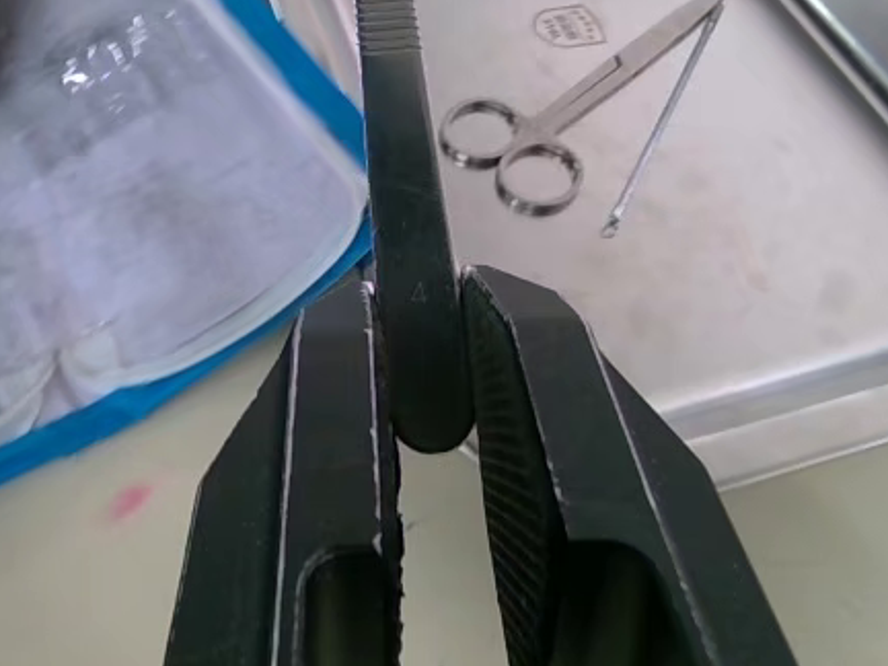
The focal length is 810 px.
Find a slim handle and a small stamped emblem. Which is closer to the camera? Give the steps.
Slim handle: at (395, 155), depth ≈ 10.9 cm
Small stamped emblem: at (570, 27), depth ≈ 26.7 cm
Depths: 10.9 < 26.7
Answer: slim handle
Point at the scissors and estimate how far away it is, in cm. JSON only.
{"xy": [586, 101], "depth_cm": 24.8}
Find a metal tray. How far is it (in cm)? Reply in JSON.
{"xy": [751, 202], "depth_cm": 23.0}
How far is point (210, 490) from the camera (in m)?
0.065
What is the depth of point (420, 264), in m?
0.099
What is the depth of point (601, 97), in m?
0.249
